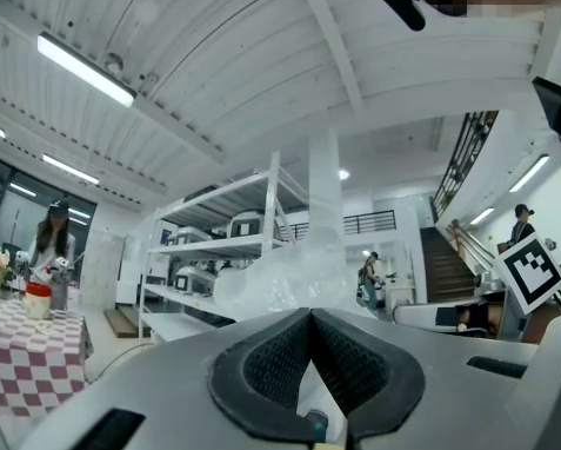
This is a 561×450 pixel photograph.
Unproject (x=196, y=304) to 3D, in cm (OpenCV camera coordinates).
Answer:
(-58.9, 54.8, 115.4)

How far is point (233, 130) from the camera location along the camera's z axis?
2076 mm

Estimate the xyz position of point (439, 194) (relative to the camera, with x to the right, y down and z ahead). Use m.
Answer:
(5.509, -1.052, 4.745)

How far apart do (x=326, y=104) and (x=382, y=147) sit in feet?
16.69

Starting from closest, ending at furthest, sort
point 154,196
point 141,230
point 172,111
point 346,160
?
point 172,111 → point 154,196 → point 141,230 → point 346,160

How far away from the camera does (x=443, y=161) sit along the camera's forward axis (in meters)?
4.84

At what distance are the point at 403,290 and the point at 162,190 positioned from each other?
5.17 metres

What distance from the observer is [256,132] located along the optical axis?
2.10 meters

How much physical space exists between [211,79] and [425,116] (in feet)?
6.79

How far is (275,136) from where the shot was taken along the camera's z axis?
2014mm

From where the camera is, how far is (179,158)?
8.659 feet

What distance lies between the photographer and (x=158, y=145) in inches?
91.77

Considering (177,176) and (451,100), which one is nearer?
(451,100)

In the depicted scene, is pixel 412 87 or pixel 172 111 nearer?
pixel 412 87

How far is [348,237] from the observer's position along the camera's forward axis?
695.4cm

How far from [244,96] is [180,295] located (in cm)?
196.8

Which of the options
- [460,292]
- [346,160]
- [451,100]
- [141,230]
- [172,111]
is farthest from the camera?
[346,160]

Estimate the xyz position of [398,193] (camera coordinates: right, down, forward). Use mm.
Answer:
(4903, -1319, 6434)

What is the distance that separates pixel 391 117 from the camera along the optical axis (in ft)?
4.33

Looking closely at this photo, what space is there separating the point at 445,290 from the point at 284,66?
4377 mm

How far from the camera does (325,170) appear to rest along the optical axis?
1456 mm

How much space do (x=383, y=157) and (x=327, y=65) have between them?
600.1cm

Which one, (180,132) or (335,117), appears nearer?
(335,117)
